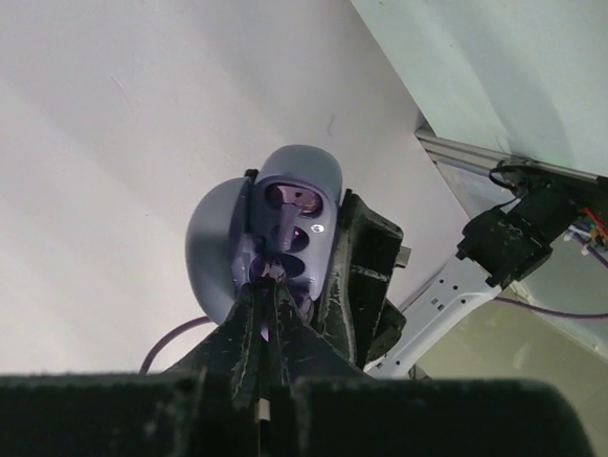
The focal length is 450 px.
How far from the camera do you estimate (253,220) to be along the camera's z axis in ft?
0.455

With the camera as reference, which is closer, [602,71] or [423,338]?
[602,71]

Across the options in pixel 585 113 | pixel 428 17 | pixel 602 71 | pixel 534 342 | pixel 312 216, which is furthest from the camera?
pixel 534 342

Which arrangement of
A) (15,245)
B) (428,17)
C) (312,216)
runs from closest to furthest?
1. (312,216)
2. (428,17)
3. (15,245)

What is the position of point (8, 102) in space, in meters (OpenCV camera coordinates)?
(-0.422, -0.181, 0.611)

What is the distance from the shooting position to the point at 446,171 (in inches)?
33.74

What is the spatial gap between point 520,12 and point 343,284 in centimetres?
38.2

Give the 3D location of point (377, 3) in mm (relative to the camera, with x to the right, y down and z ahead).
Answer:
(96, -299, 609)

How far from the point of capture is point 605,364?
0.964 meters

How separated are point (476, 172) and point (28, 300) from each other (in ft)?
2.511

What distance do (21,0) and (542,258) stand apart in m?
0.743

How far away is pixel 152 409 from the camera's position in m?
0.031

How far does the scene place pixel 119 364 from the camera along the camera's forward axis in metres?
0.808

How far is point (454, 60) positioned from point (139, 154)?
47.1cm

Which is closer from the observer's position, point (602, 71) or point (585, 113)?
point (602, 71)

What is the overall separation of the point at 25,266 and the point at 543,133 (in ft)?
2.494

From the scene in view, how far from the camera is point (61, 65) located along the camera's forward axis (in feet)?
2.031

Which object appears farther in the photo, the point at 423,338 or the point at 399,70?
the point at 399,70

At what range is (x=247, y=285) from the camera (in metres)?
0.132

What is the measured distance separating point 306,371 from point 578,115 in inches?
19.55

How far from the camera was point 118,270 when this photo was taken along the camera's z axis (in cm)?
74.8

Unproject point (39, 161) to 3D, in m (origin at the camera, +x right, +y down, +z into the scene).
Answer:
(-0.400, -0.101, 0.649)

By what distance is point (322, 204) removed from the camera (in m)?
0.136
